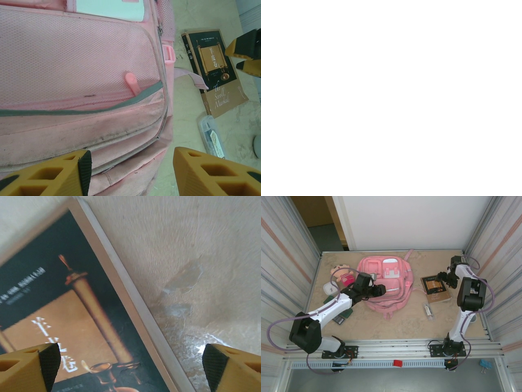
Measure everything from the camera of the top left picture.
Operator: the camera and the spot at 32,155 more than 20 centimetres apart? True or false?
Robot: False
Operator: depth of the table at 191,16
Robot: The distance between the lens and the table at 191,16 is 40.6 centimetres.
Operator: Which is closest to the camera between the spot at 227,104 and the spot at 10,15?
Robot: Comparing the spot at 227,104 with the spot at 10,15, the nearer to the camera is the spot at 10,15.
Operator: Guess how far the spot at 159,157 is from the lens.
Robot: From the lens, the spot at 159,157 is about 21.2 centimetres away.
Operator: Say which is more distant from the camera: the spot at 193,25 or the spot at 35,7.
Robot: Of the two, the spot at 193,25 and the spot at 35,7, the farther is the spot at 193,25.
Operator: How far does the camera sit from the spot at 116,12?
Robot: The camera is separated from the spot at 116,12 by 21.2 centimetres.
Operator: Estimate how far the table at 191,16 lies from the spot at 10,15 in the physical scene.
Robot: As the crow flies, the spot at 10,15 to the table at 191,16 is 39.9 centimetres.
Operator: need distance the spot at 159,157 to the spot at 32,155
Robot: The estimated distance from the spot at 32,155 to the spot at 159,157 is 14.9 centimetres.
